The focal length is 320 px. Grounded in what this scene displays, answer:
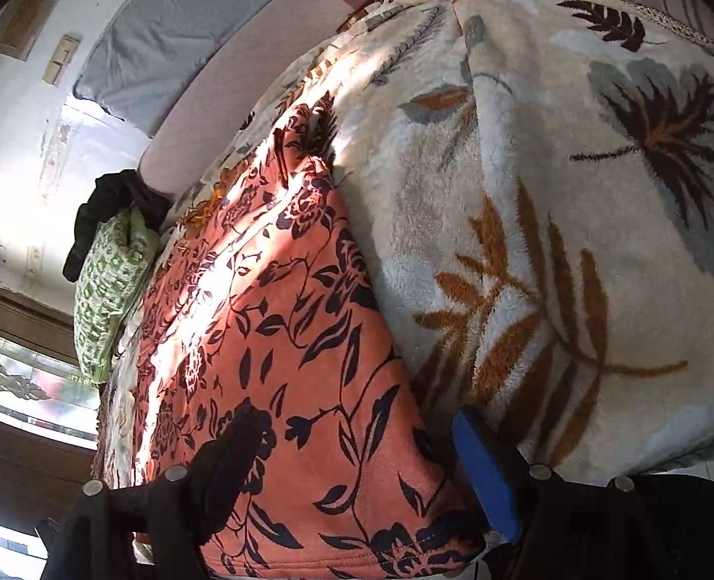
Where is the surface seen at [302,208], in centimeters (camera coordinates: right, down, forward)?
(-4.9, -7.4, 27.6)

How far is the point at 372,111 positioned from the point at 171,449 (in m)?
0.414

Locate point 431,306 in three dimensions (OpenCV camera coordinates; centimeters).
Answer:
(3.7, 0.8, 15.4)

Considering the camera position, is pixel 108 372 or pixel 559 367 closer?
pixel 559 367

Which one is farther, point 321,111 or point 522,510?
point 321,111

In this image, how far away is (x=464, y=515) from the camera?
9.6cm

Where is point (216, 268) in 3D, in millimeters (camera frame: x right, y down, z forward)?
(-158, -27, 334)

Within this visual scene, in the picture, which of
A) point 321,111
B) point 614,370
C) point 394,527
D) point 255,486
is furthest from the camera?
point 321,111

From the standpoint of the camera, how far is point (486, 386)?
112mm

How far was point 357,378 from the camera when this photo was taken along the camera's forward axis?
0.151m

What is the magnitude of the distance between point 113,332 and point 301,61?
821mm

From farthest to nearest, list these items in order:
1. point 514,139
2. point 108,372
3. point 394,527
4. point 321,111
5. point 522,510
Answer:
point 108,372 > point 321,111 > point 514,139 > point 394,527 > point 522,510

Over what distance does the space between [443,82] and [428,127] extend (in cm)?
6.8

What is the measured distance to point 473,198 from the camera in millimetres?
161

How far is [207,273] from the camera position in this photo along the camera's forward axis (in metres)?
0.342

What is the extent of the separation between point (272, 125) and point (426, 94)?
0.363 meters

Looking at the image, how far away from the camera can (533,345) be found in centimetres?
10.4

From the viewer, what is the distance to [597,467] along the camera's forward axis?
0.081 metres

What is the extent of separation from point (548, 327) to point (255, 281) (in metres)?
0.235

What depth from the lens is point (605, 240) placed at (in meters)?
0.105

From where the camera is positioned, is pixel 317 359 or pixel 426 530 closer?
pixel 426 530

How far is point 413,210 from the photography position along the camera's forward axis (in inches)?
7.29

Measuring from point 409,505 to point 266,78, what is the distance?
0.717m
